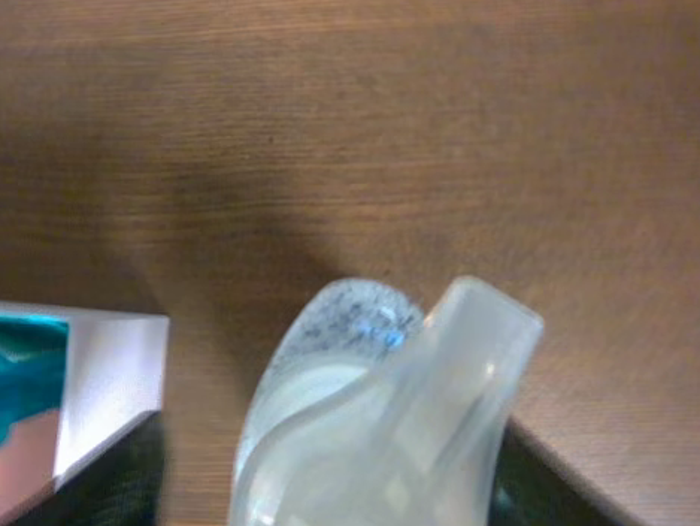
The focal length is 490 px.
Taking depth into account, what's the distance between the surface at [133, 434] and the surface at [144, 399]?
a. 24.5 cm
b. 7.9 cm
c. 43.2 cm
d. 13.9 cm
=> d
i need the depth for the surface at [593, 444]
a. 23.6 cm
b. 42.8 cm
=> a
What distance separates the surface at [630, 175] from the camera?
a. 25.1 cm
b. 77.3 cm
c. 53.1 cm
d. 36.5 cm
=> a
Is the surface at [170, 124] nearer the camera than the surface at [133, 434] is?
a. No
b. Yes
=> a
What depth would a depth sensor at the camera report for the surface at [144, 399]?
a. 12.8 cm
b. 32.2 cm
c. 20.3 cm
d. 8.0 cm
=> c
